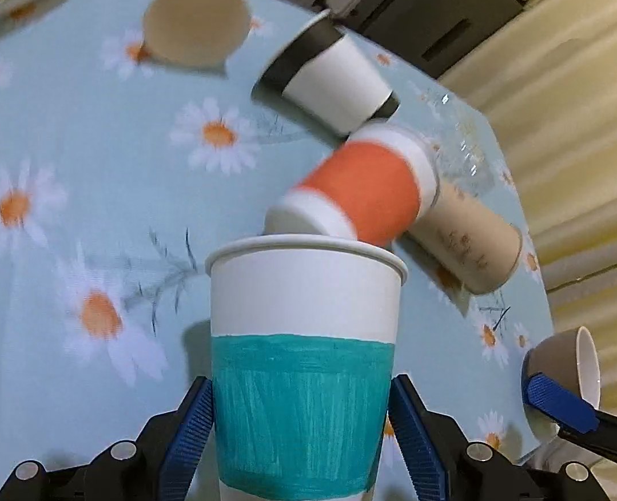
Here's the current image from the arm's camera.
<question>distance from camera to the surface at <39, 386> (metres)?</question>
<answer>around 0.113m</answer>
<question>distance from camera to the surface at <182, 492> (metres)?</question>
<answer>around 0.073m</answer>
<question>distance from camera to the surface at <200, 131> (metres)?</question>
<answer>around 0.212m</answer>
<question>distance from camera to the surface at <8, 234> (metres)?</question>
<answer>around 0.128m</answer>
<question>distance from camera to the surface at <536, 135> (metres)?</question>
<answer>around 0.887m</answer>
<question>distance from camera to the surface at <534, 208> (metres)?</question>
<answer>around 0.885m</answer>
